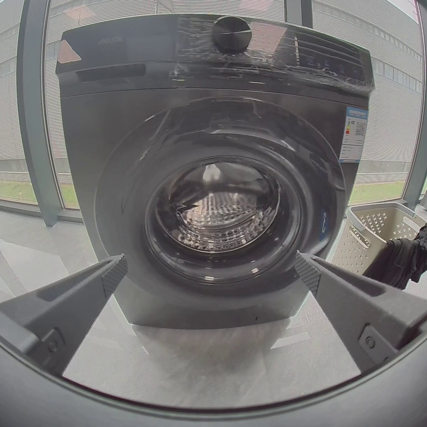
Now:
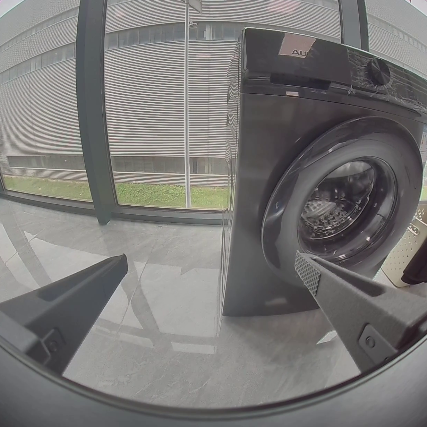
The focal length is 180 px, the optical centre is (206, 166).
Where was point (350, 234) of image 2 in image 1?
[254, 251]
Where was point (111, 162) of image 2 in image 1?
[55, 164]
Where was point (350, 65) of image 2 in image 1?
[179, 35]
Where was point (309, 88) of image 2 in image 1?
[124, 78]
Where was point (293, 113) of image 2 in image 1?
[106, 112]
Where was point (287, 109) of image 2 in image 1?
[98, 107]
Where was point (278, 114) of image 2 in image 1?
[92, 113]
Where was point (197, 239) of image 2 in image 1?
hidden
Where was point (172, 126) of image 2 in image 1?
hidden
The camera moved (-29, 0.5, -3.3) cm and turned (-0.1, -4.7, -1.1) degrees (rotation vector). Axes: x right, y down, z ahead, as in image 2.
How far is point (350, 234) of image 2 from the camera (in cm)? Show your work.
In image 1: (254, 251)
Lens distortion: too large to triangulate
Depth by eye ≈ 43.5 cm
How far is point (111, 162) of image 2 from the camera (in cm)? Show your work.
In image 1: (55, 164)
Lens distortion: too large to triangulate
Depth by eye ≈ 105.3 cm
